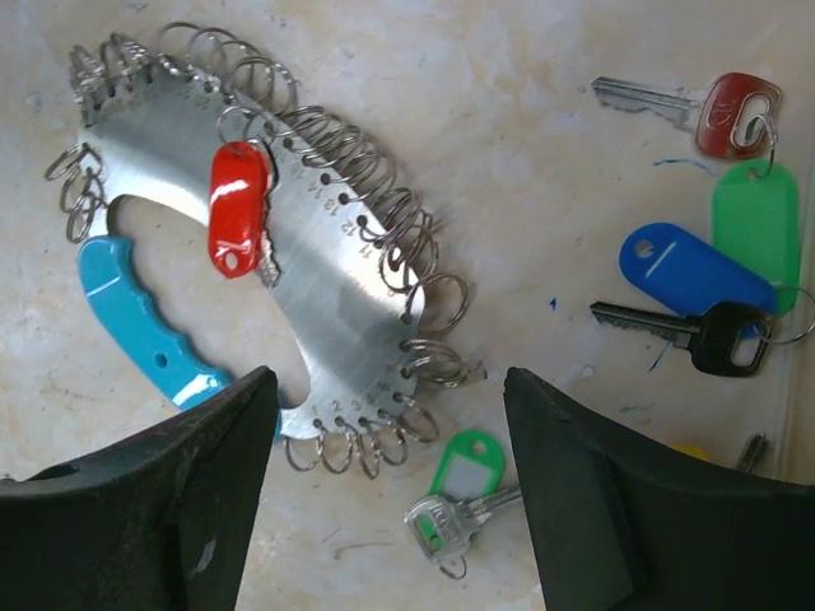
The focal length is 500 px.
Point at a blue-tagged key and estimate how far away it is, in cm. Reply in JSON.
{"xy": [694, 267], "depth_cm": 15.0}
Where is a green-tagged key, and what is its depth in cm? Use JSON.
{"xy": [452, 490], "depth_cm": 18.6}
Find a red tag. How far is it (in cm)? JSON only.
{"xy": [236, 204], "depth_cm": 17.7}
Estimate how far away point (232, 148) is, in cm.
17.6
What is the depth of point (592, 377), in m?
0.168
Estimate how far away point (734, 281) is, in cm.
14.7
